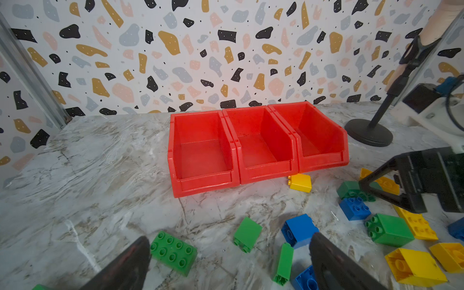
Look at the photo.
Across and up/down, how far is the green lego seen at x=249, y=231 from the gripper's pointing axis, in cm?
3.4cm to the right, 12.8cm down
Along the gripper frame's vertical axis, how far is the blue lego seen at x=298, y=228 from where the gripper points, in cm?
11.6cm down
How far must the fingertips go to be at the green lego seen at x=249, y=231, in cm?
approx. 17.6cm
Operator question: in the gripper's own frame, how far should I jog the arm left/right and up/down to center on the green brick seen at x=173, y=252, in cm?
7.7cm to the left, 13.1cm down
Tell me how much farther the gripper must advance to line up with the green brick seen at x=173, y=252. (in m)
approx. 0.086m
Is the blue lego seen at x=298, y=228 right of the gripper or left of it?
right
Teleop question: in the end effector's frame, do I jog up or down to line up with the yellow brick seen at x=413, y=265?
down
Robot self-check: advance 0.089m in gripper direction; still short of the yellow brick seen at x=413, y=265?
no
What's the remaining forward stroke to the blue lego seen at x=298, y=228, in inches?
approx. 4.2in
